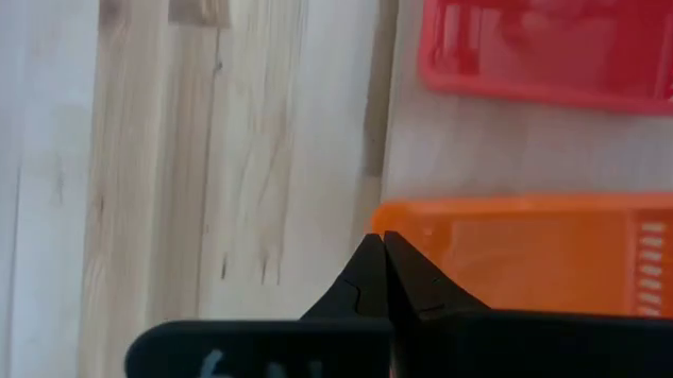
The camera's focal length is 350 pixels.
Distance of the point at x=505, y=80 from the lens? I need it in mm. Approximately 176 mm.
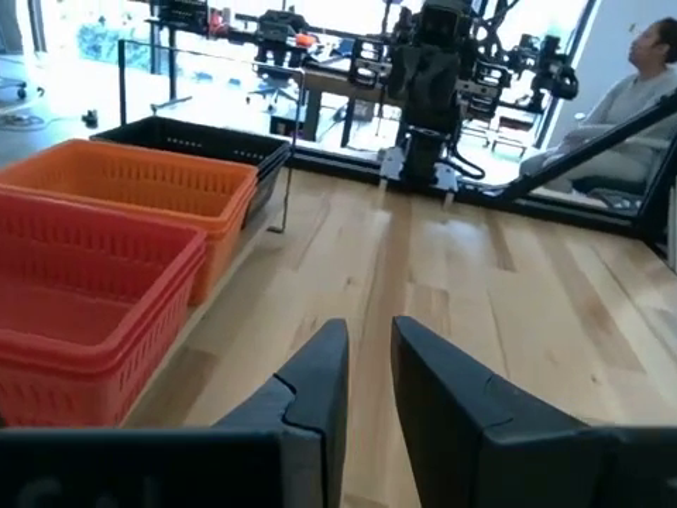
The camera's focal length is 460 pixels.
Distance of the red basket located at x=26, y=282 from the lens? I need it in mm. Approximately 279 mm.
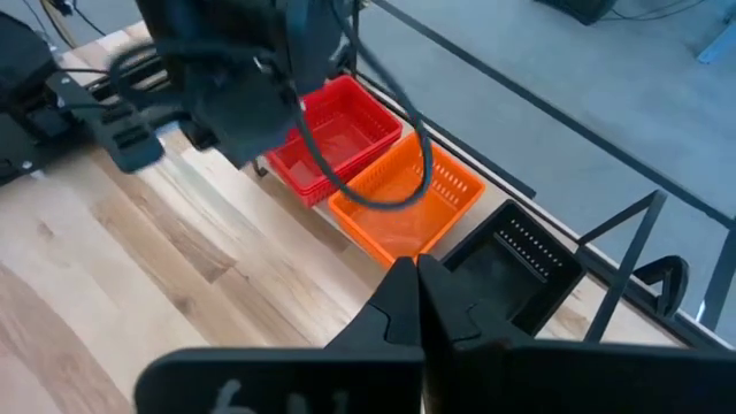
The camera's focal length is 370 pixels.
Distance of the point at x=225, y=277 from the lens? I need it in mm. Approximately 455 mm.
